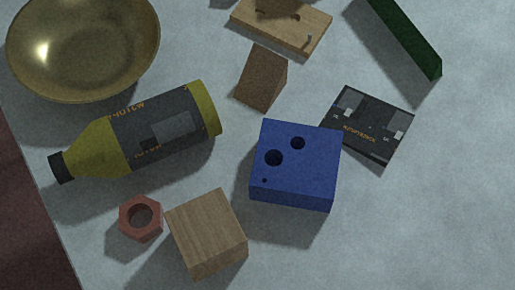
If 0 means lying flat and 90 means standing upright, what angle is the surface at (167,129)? Approximately 38°
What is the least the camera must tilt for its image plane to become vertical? Approximately 66°
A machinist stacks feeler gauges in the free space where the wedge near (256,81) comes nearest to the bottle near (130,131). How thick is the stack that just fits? Approximately 3.0 centimeters
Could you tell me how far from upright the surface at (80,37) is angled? Approximately 90°
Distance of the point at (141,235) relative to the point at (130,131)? Approximately 9.7 centimeters
